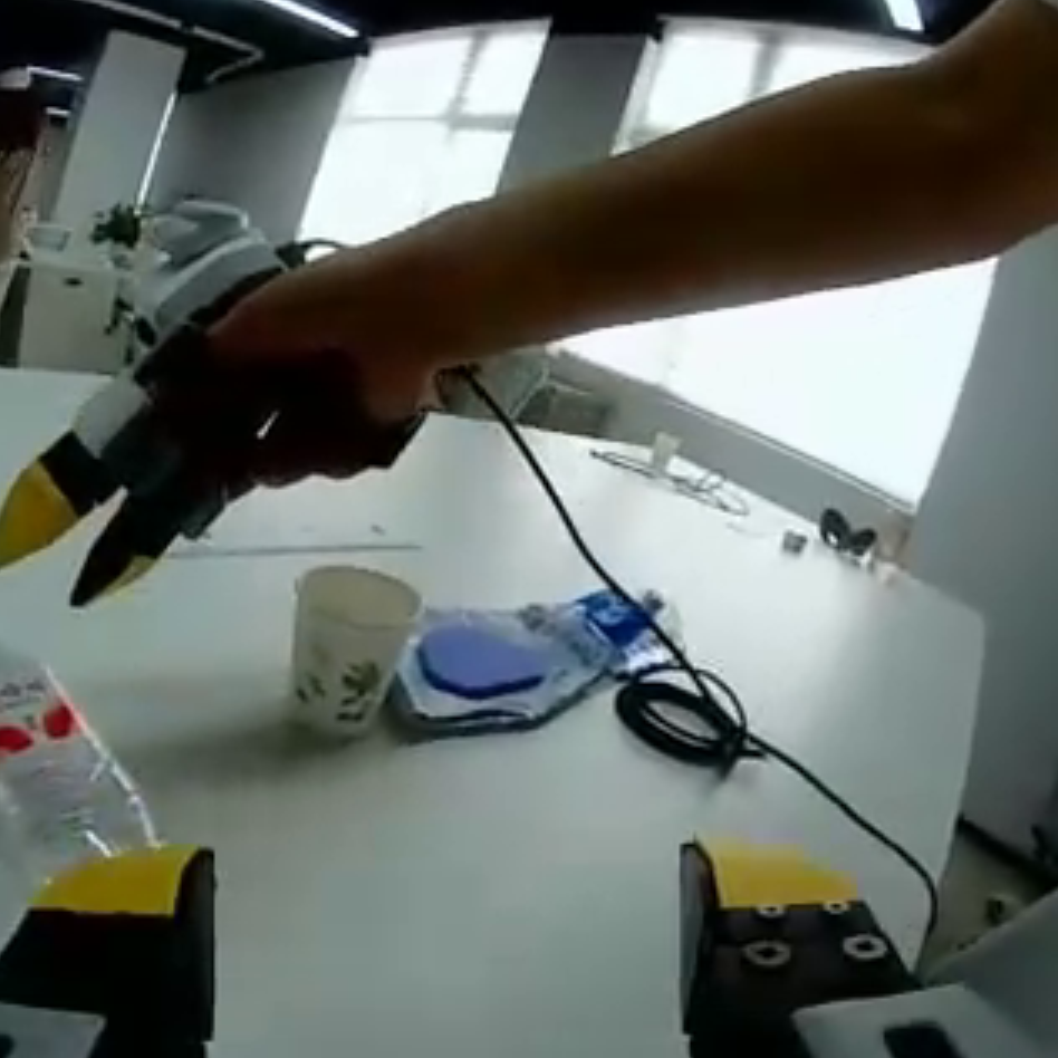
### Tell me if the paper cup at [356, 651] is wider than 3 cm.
yes

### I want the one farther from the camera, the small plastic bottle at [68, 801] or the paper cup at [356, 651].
paper cup

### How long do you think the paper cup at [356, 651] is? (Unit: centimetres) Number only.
9.5

